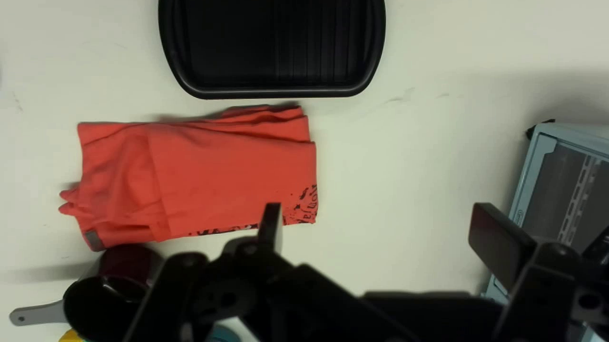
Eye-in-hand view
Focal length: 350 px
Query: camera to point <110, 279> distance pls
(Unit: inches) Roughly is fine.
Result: 20 inches.
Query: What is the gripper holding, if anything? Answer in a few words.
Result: Nothing, it looks empty
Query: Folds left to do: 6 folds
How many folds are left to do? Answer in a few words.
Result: 6 folds
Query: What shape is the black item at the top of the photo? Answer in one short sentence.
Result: It looks like a rectangle with rounded corners.
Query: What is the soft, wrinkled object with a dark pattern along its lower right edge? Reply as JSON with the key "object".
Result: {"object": "cloth"}
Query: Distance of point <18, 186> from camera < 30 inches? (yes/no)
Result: Yes.
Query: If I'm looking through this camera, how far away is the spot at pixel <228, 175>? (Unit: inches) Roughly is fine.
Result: 18 inches.
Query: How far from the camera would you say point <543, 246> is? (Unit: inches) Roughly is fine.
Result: 5 inches.
